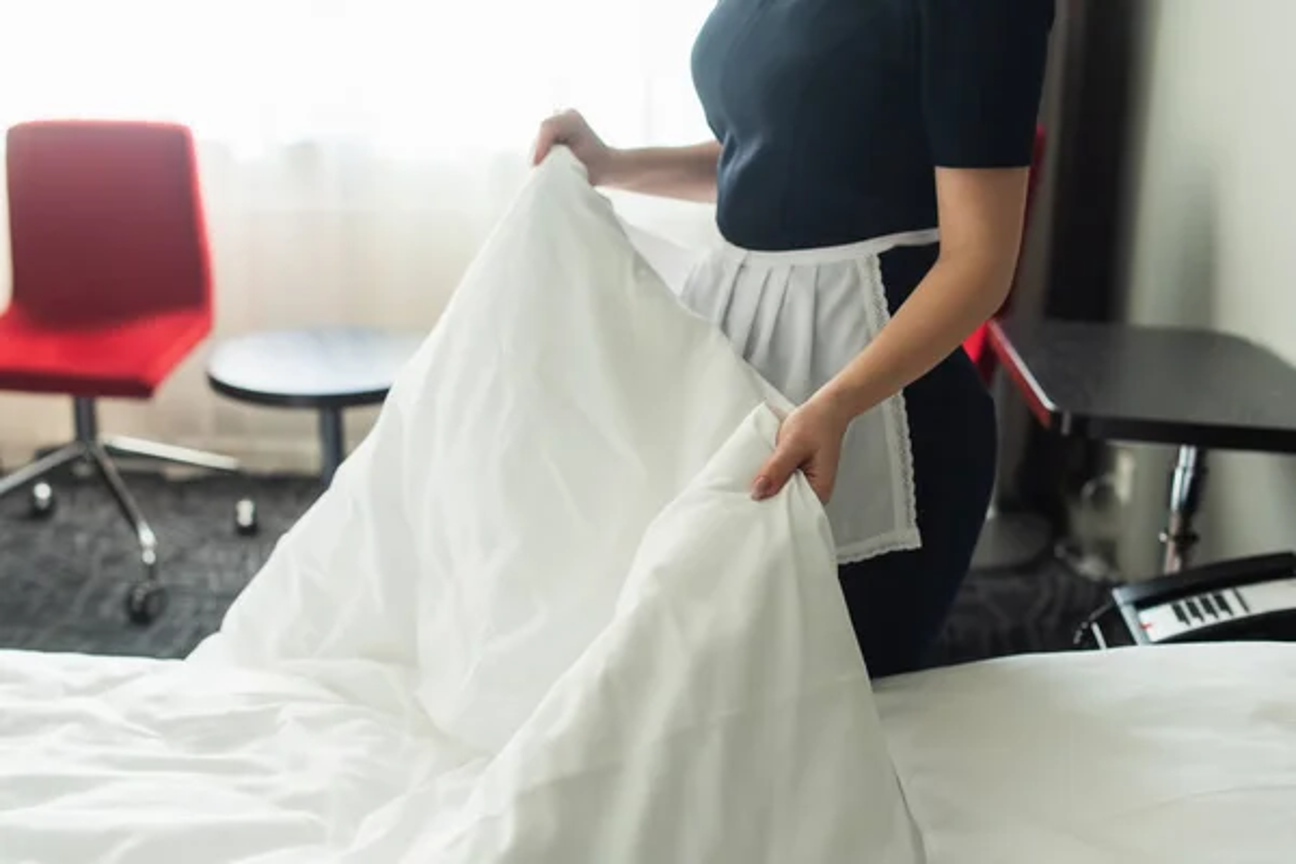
Prompt: Check: the white apron nearer than 1 m to camera?
Response: Nope

Prompt: What is the distance between the camera and pixel [1243, 9]?
Response: 3.46 m

Prompt: Given pixel [938, 74] and pixel [333, 653], return the one closer to the camera.
Response: Pixel [938, 74]

Prompt: Find the depth of pixel [746, 653].
Response: 2.02 m

Prompt: how far is pixel [333, 653] from the white apron at [811, 351] in real life
Response: 0.67 m

